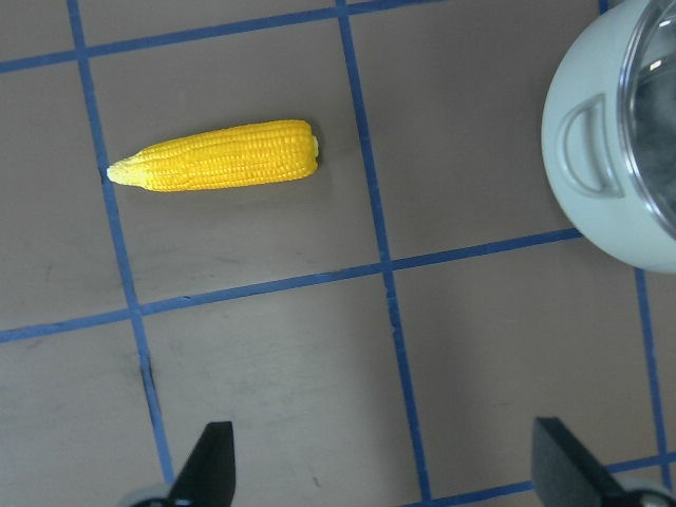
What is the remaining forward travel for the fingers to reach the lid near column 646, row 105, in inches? 11.0 in
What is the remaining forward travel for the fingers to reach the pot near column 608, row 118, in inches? 7.6 in
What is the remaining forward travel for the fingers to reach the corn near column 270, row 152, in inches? 10.3 in
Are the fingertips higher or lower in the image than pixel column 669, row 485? higher
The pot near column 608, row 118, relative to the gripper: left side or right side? right
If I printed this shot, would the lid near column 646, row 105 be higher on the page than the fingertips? yes
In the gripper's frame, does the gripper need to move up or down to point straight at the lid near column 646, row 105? up
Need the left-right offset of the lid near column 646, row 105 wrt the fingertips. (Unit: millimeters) right by 253 mm
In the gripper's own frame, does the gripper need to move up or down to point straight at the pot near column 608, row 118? up
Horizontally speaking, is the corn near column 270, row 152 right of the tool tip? no
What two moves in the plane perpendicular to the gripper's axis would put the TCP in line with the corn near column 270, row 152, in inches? left by 2.8 in / up by 4.6 in
